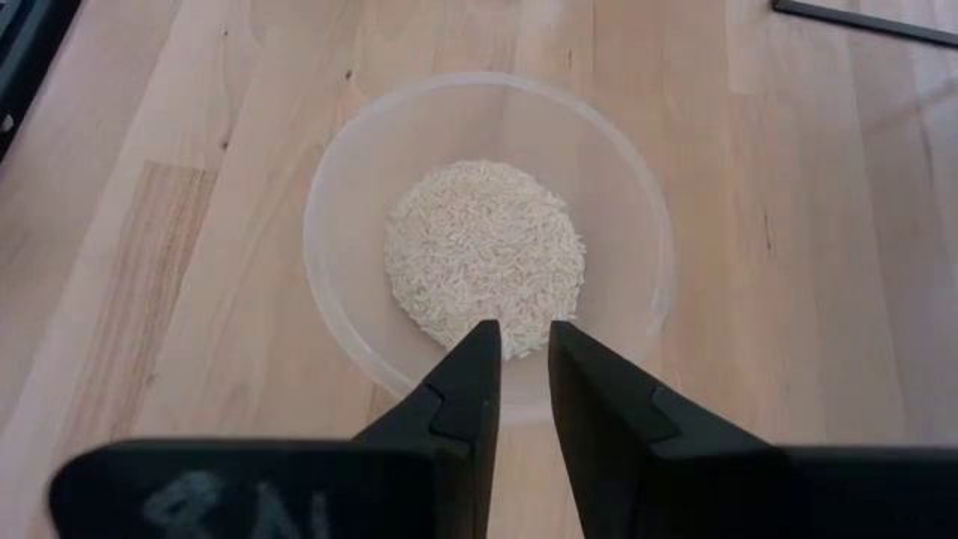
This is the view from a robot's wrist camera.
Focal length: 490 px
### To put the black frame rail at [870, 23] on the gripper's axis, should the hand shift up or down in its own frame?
Up.

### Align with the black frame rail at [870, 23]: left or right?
Right.

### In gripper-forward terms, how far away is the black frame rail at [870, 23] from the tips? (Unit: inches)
Approx. 11.5 inches.

